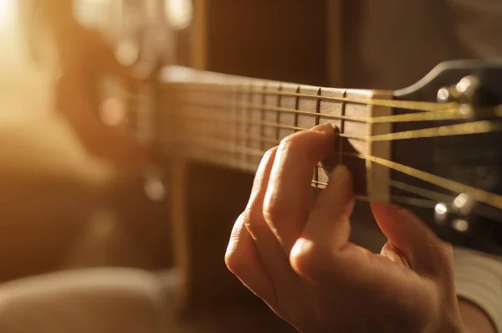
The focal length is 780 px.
### What's the range from the camera to the guitar neck @ x=265, y=122?
approx. 21.3 in

### The spot at x=244, y=67 and the spot at x=442, y=281: which of them is farther from the lens?
the spot at x=244, y=67

### Could you estimate how far the spot at x=275, y=176 is from the camera?
approx. 17.9 in

### Camera distance of the spot at x=303, y=247?
approx. 17.2 in

### Distance of the spot at x=275, y=176 relative to the spot at x=442, y=281?
approx. 4.7 in

### Estimate the distance that separates the spot at x=303, y=247 and the guitar neck @ x=265, y=122.
approx. 5.1 in

